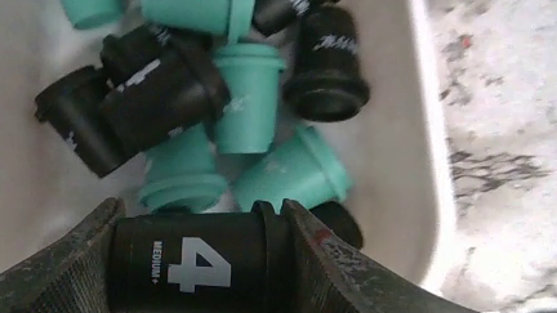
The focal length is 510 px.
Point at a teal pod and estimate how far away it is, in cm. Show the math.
Pixel: (302, 171)
Endpoints: (267, 154), (311, 207)
Apparent size = √((311 - 267)² + (207 - 154)²) = 69 px
Actual size ≈ 2.7 cm
Distance from the camera = focal length × actual size / apparent size = 510 × 2.7 / 69 = 20.0 cm
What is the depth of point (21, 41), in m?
0.209
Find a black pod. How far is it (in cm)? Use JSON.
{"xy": [213, 269], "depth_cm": 11.6}
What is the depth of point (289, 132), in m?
0.228
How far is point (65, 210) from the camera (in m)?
0.219
